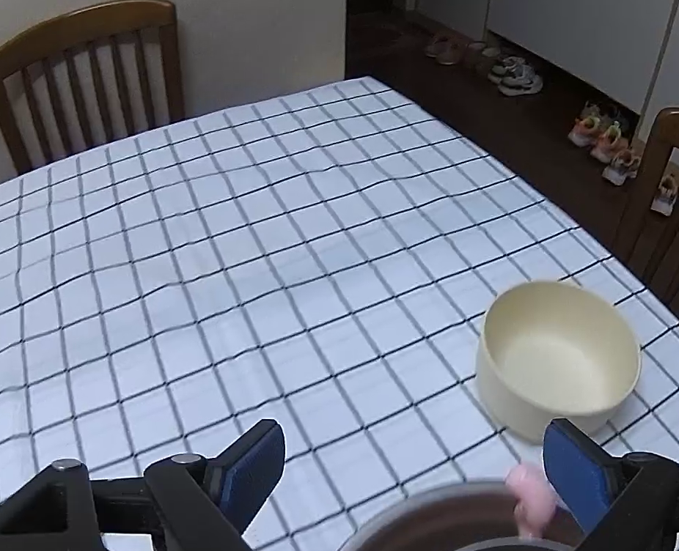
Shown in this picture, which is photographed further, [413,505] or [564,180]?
[564,180]

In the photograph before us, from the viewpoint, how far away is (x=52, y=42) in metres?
0.98

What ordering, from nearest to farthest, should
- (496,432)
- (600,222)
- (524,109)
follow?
(496,432)
(600,222)
(524,109)

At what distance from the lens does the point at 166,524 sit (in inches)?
3.06

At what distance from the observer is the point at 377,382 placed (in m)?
0.38

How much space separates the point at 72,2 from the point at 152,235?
0.83m

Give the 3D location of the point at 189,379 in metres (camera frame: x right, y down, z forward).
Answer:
(-0.109, 0.073, 0.383)

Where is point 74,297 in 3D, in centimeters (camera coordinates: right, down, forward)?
(-23.3, 1.7, 44.2)

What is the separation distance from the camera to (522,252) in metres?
0.47

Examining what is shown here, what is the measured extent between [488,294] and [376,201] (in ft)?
0.50

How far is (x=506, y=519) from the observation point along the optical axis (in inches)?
10.28

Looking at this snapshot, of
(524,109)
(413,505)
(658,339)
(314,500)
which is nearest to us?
(413,505)

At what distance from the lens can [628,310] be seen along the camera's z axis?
42.0cm

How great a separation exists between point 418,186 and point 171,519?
1.627 ft

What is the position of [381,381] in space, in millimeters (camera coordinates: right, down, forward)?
(29, 74, 380)

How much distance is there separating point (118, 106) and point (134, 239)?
843 millimetres

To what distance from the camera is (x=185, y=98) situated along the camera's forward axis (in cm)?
126.1

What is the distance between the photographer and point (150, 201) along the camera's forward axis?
1.751 ft

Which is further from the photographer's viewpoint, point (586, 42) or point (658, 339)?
point (586, 42)

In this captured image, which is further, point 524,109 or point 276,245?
point 524,109

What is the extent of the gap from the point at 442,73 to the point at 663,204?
1238 millimetres

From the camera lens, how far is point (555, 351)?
0.39m

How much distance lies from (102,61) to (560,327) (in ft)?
3.71
